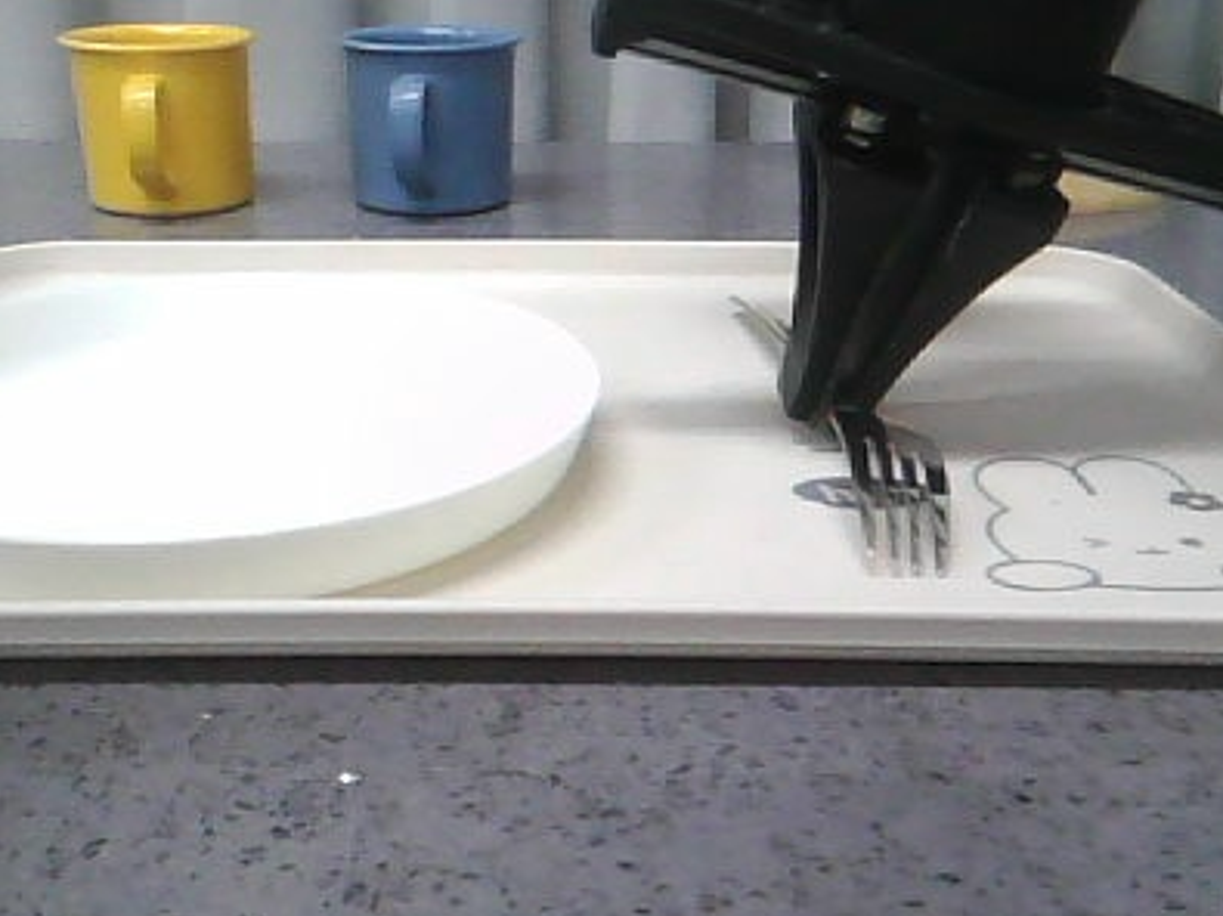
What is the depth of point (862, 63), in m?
0.312
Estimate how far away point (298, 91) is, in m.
0.767
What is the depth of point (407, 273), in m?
0.507
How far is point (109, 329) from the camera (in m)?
0.424
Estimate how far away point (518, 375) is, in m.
0.401
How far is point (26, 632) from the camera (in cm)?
26.7
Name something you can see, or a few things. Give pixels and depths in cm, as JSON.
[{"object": "blue enamel mug", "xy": [431, 106], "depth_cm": 59.4}, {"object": "yellow enamel mug", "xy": [165, 109], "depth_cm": 58.9}]
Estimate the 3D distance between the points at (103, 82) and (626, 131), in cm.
28.2
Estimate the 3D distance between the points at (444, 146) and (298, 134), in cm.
20.0
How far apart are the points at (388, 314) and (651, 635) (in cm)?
19.3
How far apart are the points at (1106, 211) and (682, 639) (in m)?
0.439
